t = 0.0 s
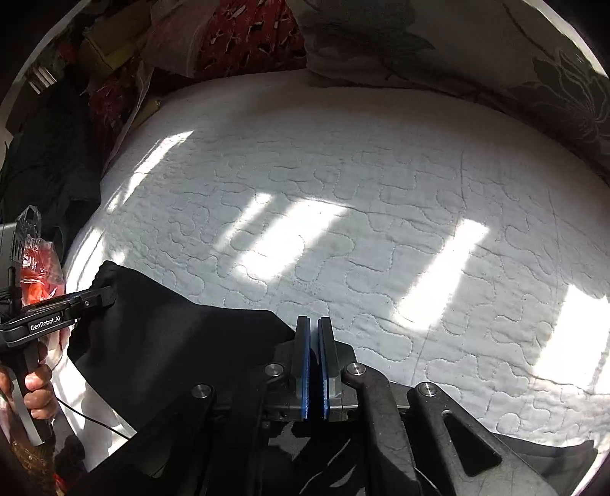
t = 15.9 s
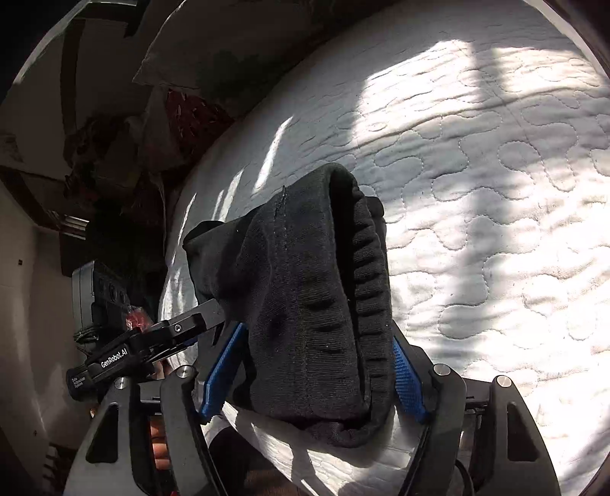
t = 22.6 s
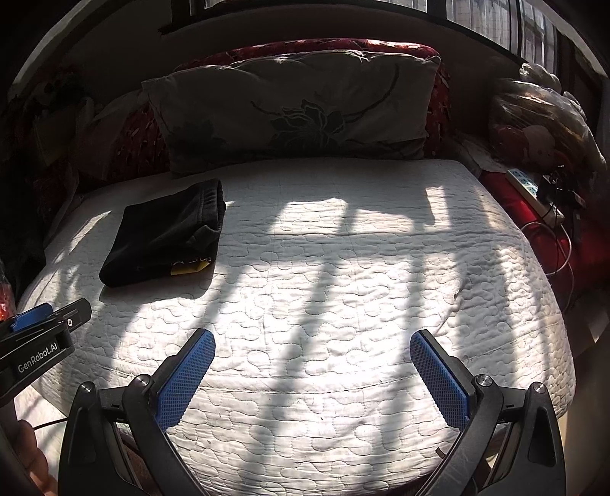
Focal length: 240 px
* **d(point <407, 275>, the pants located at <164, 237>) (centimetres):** 30
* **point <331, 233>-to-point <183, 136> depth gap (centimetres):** 10
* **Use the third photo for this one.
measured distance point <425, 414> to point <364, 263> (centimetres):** 19
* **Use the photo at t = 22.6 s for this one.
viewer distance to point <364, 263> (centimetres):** 29
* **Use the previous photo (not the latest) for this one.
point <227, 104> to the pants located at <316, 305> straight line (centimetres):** 48
